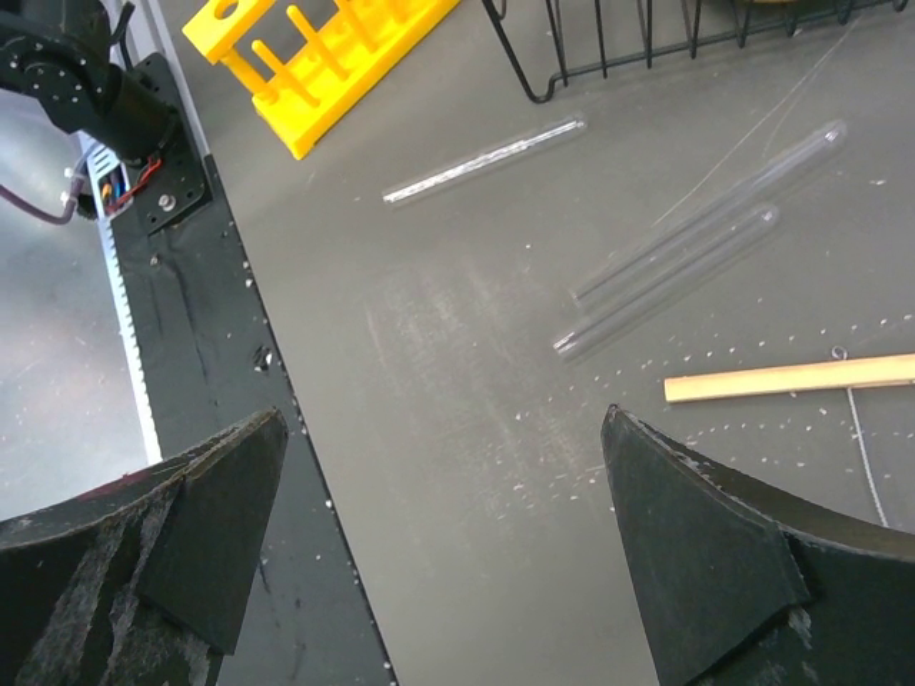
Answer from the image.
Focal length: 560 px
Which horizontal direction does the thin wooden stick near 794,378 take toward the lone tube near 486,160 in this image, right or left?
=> Left
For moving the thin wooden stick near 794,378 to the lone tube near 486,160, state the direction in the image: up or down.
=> Up
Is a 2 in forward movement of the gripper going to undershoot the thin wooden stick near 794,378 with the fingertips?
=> Yep
